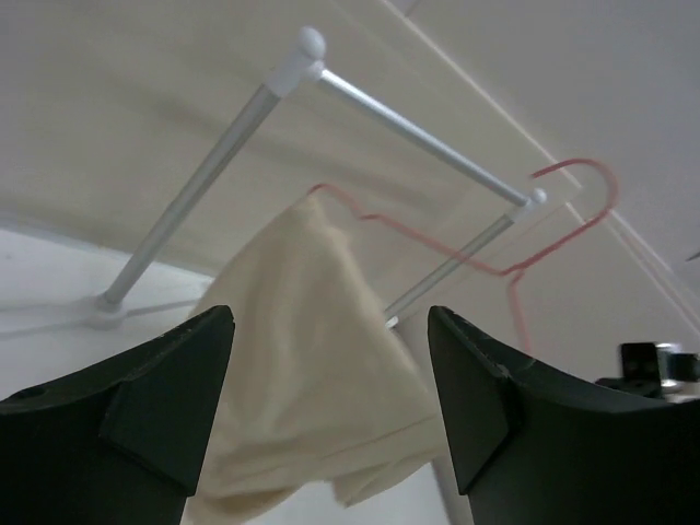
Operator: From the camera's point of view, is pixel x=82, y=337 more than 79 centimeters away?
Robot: No
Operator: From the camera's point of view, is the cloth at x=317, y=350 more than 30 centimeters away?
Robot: Yes
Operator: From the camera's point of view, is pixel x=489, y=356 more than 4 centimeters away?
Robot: Yes
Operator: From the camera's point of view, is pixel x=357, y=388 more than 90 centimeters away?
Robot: No
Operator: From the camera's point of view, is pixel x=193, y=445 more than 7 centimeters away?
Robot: Yes
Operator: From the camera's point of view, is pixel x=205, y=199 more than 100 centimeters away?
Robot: No
